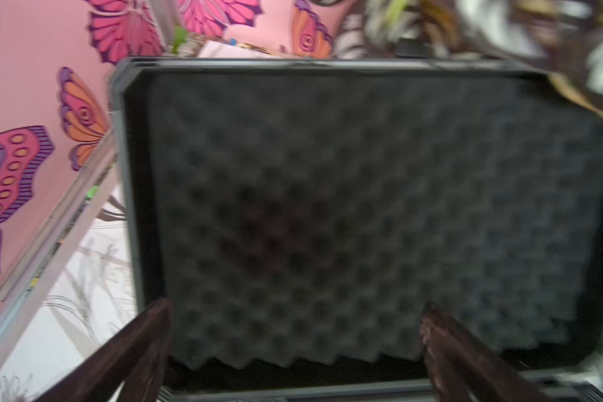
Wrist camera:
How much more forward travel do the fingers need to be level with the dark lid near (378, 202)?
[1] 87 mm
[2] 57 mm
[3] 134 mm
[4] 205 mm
1
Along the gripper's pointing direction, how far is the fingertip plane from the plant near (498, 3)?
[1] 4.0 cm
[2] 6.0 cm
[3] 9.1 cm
3
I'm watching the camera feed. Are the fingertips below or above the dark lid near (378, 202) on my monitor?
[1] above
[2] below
2
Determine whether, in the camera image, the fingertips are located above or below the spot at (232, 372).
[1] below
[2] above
2
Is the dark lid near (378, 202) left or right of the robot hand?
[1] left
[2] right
2
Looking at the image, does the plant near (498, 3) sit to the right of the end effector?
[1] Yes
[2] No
1
